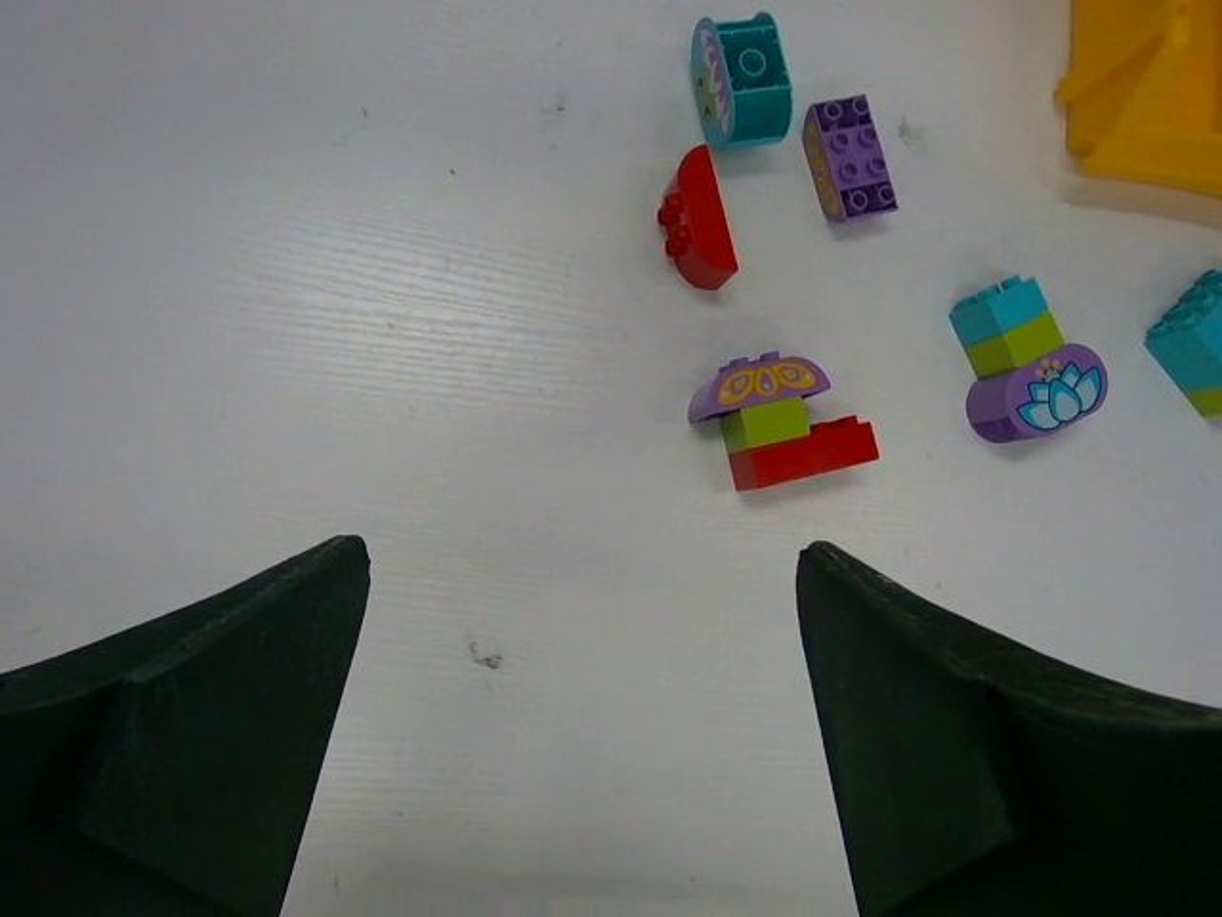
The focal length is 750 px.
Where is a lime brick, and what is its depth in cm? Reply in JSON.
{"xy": [778, 421], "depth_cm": 34.8}
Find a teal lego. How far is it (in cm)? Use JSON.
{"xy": [739, 77], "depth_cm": 35.0}
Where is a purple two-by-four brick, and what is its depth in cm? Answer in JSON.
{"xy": [860, 172], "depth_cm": 37.6}
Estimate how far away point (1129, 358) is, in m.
0.42
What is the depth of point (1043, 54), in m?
0.42
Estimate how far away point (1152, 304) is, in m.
0.42
